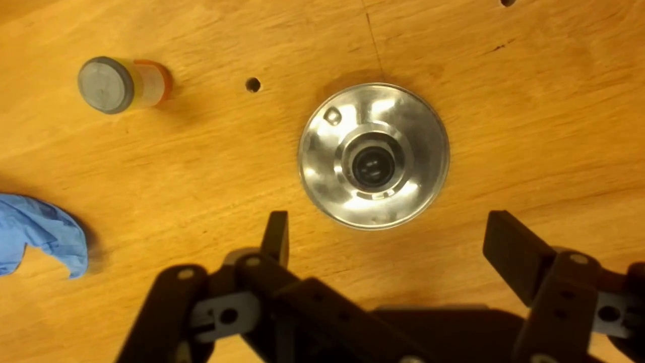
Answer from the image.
* **the lid at pixel <373, 208> breadth:** 9.5 cm
* **the lid at pixel <373, 208> or the small bottle at pixel <104, 84> in front:** the small bottle
